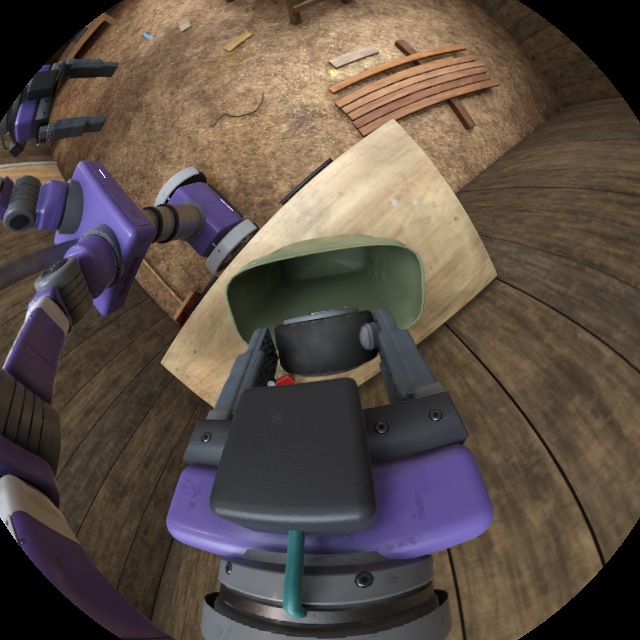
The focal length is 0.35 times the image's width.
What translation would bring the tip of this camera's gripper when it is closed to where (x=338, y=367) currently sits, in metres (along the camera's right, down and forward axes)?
(0.009, 0.016, -0.030)

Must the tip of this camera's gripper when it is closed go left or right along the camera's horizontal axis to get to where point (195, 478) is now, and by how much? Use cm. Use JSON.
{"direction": "left", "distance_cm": 4.1}

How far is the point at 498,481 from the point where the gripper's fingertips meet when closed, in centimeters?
32.6

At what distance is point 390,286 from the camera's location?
308mm

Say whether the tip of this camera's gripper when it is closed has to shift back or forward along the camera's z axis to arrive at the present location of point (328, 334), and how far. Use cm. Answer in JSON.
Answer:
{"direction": "back", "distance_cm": 3.1}

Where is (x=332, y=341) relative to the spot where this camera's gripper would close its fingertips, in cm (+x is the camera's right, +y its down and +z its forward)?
(0.5, 0.1, -3.1)

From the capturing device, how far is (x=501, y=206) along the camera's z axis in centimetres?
62.1

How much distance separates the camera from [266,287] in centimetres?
33.8

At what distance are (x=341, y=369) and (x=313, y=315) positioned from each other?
0.036 m

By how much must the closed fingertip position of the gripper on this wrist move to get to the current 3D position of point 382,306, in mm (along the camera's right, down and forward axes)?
(79, -28, 127)

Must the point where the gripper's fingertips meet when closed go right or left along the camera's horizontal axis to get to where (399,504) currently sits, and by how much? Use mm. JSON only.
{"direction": "right", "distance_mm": 17}

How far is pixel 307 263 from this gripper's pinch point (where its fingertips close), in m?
0.325

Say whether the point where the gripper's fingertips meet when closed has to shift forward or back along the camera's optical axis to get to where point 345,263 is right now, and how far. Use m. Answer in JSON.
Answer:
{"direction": "forward", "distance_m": 0.296}

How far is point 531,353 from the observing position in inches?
10.71

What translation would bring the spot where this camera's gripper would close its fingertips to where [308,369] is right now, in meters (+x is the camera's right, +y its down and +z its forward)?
(-0.009, 0.018, -0.028)

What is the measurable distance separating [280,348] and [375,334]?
0.061 m

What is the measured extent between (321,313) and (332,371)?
0.115 feet

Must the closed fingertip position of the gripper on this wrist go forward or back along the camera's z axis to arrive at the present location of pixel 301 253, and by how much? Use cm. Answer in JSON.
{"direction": "forward", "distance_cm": 4.6}

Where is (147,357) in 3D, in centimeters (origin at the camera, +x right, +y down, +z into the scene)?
(-109.1, 23.7, 113.1)

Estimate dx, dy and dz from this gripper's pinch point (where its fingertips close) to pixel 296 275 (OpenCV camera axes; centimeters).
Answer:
(-5.1, -10.4, 30.9)
